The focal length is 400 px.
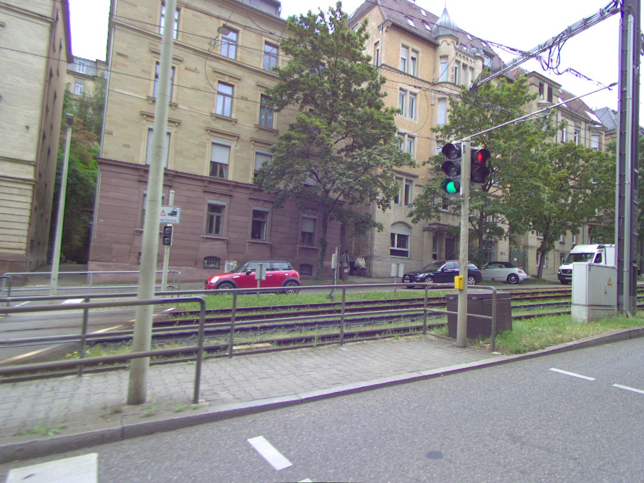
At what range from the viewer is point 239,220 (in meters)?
23.4

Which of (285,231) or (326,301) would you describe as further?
(285,231)

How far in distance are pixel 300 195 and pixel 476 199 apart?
1054 cm

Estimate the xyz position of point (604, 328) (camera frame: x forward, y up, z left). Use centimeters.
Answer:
(711, -150, -507)

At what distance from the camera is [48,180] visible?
27.1 meters

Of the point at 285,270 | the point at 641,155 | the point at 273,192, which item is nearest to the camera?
the point at 285,270

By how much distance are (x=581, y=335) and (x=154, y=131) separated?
704cm

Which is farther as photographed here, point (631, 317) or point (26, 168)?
point (26, 168)

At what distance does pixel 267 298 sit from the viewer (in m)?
12.5

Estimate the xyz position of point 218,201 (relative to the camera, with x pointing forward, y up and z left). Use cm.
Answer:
(2280, 223, 595)

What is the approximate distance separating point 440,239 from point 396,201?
16.3 feet

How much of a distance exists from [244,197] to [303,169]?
14.1ft

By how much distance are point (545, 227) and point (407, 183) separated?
1060 centimetres

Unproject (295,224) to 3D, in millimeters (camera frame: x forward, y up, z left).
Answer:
(25322, 1039, 1696)

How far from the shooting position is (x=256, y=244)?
23.7 metres

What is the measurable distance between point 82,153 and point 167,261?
20.1 metres

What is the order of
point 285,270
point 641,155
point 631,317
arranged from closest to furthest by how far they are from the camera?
point 631,317
point 285,270
point 641,155

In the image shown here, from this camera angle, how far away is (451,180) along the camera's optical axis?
6.10 m

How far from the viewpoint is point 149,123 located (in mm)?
3698

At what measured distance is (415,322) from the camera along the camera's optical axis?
9.00m

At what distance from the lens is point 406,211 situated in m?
26.8

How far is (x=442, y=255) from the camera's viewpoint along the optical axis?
31.8m
